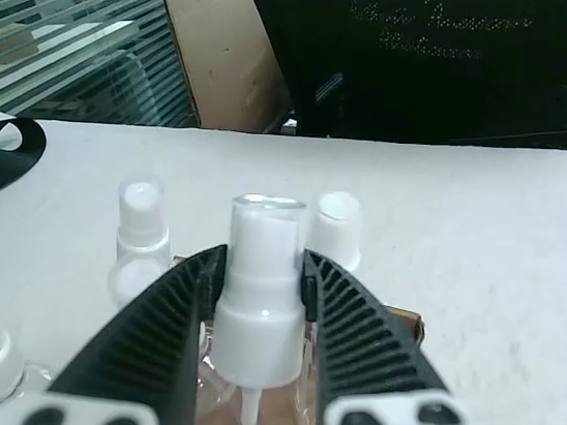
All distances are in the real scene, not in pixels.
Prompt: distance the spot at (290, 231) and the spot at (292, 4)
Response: 459 mm

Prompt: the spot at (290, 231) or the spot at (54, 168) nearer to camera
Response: the spot at (290, 231)

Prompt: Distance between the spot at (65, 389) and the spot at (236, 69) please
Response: 1222 mm

